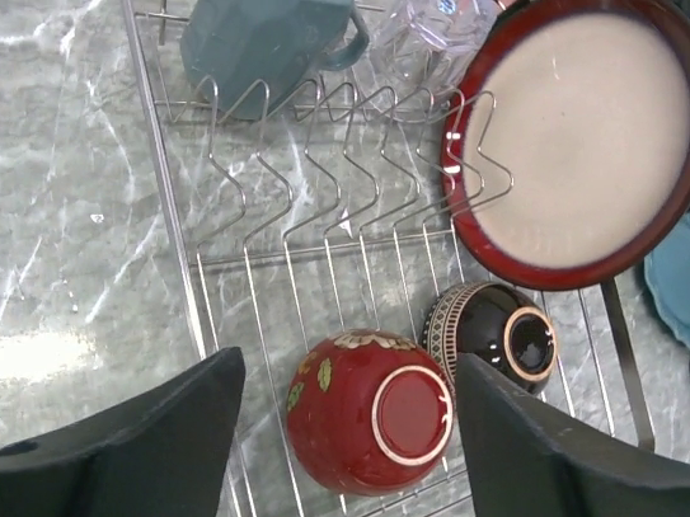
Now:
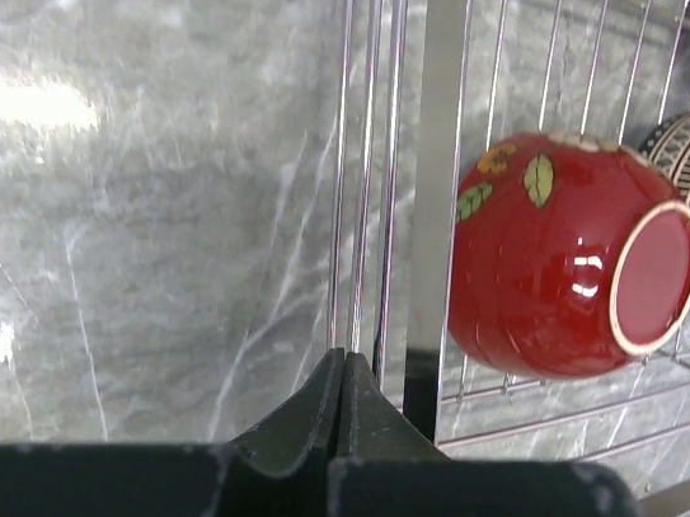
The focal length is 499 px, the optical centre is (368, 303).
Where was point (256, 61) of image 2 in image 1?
[152, 366]
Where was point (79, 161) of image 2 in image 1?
hidden
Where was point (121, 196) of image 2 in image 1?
hidden
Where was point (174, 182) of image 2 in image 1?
hidden
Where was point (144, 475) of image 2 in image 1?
on the gripper
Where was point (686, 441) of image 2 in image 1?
hidden
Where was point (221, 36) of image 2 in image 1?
[128, 360]
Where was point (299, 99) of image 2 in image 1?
hidden
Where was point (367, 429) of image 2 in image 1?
on the gripper
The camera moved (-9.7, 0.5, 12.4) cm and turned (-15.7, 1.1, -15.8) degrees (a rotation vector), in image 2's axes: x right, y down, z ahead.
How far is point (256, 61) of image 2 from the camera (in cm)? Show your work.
In image 1: (152, 366)
Lens distortion: small
With the camera's turn undone = (152, 366) rotated by (15.7, -1.1, 15.8) degrees = (146, 165)
Parallax in x = 146 - 256 = -110 px
Pixels from centre = 146 - 368 = -222 px
Depth = (focal length * move right - pixels from centre * move ahead) / parallax = (499 * (-9.7) - (-222) * 12.4) / (-110) = (-4840.3 - (-2752.8)) / (-110) = -2087.5 / (-110) = 19.0 cm
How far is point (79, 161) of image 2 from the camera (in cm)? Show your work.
In image 1: hidden, so can't triangulate
Depth ~ 16.7 cm
